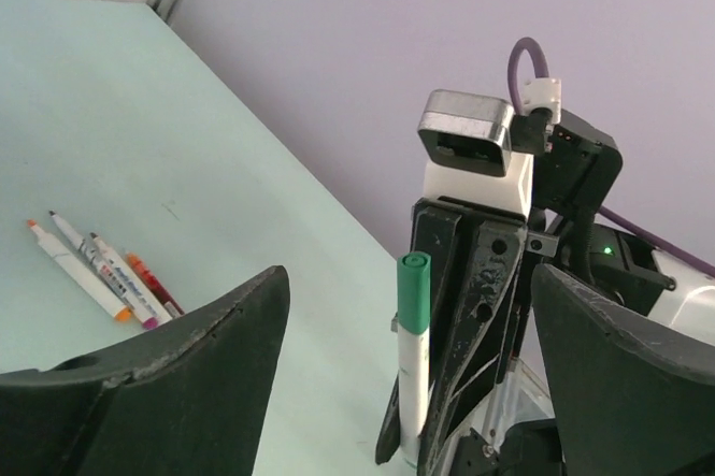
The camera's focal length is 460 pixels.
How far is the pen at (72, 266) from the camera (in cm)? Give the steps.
Real size ≈ 11.4 cm
Edges: (27, 221), (126, 320)
Size in the image = √((126 - 27)² + (320 - 221)²) = 140 px
Depth = focal length · real size / size in the image = 460 · 11.4 / 140 = 37.5 cm
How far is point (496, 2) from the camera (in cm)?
59.6
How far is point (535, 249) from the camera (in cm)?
23.9
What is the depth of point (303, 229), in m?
0.609
